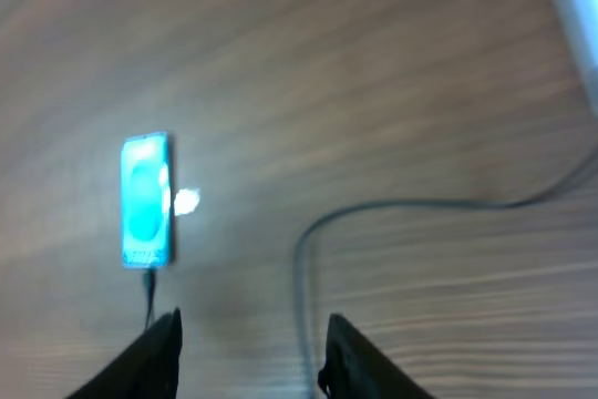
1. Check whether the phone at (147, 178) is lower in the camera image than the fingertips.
Nope
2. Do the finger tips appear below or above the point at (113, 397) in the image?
Above
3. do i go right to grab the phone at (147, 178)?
Nope
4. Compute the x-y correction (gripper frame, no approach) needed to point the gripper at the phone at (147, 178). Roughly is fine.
12 centimetres left, then 8 centimetres down
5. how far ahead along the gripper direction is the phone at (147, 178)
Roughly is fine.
Approx. 31 centimetres
